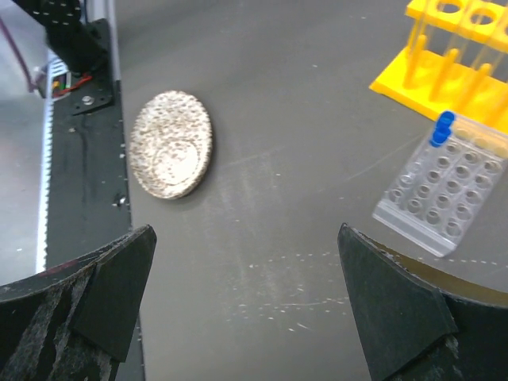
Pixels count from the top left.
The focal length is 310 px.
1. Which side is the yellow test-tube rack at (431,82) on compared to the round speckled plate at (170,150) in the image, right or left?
right
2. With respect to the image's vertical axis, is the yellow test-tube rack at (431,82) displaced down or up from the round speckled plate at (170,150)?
up
